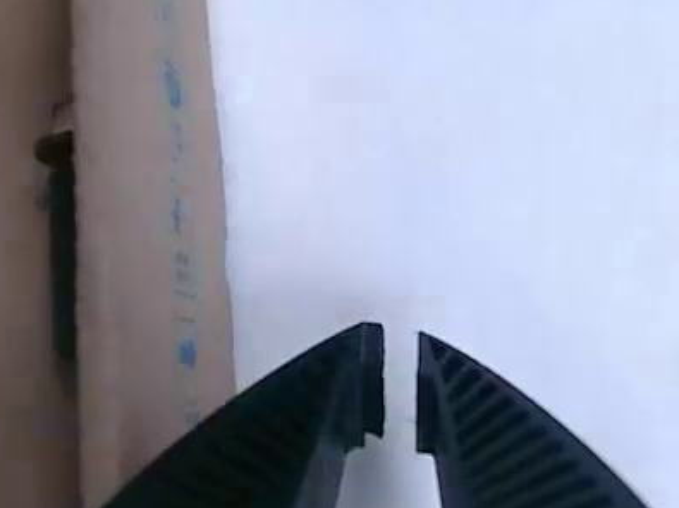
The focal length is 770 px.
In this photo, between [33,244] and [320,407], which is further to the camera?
[33,244]

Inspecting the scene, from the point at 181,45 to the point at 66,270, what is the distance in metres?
0.056

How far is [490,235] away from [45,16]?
118 millimetres

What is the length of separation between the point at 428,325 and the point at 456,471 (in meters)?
0.069

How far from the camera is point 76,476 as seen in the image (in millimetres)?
178

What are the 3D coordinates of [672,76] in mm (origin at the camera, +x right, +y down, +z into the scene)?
(79, -42, 177)

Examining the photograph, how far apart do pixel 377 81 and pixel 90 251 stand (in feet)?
0.279

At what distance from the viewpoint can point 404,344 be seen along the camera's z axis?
17.0cm

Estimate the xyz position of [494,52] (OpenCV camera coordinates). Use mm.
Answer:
(37, -48, 182)

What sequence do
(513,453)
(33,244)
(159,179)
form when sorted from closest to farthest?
(513,453), (159,179), (33,244)

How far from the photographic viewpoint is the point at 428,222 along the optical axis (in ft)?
0.566

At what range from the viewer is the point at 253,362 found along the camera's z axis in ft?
0.578

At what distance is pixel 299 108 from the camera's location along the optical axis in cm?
18.1

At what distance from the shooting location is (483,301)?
0.168m

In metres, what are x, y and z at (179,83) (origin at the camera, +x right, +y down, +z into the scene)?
(-0.031, -0.033, 0.155)

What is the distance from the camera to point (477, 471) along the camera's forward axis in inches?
3.93

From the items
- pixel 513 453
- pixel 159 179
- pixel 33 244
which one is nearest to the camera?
pixel 513 453

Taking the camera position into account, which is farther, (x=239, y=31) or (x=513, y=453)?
(x=239, y=31)

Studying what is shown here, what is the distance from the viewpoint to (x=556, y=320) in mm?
167

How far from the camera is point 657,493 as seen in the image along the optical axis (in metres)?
0.159

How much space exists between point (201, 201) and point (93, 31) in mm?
45

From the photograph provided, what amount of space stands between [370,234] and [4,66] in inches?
3.77
